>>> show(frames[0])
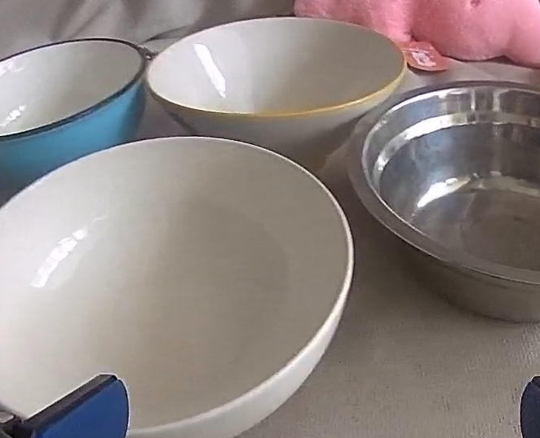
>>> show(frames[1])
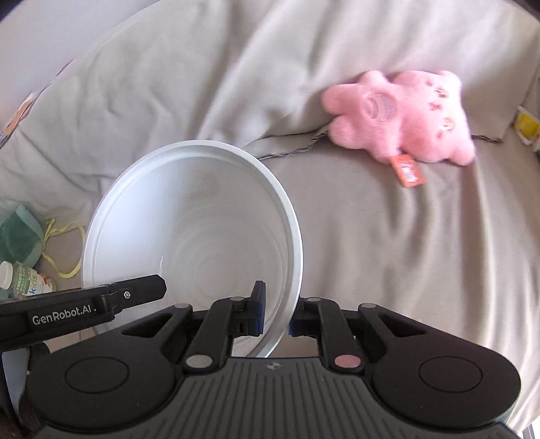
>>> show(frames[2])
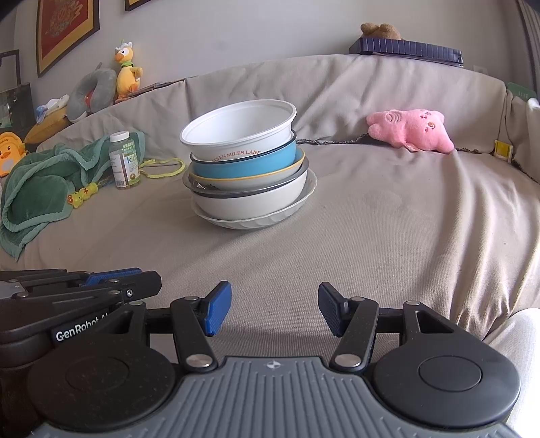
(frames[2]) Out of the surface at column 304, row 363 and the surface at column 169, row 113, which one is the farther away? surface at column 169, row 113
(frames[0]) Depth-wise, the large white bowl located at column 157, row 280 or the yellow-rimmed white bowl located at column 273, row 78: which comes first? large white bowl
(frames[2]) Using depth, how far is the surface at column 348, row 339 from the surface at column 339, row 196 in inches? 12.8
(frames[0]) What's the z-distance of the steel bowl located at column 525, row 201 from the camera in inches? 12.7
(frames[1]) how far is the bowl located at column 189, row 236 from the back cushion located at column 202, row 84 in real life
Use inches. 10.6
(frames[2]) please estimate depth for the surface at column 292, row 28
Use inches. 28.5
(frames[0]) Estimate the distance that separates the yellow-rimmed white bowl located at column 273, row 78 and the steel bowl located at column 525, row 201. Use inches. 7.2
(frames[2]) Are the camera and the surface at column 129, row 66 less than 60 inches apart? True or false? true
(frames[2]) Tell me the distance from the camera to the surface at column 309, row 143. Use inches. 26.7
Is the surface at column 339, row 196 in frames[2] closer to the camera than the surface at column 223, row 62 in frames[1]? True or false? false
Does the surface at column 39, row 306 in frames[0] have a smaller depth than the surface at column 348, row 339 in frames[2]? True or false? false
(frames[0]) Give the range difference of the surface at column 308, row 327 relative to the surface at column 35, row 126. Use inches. -7.0
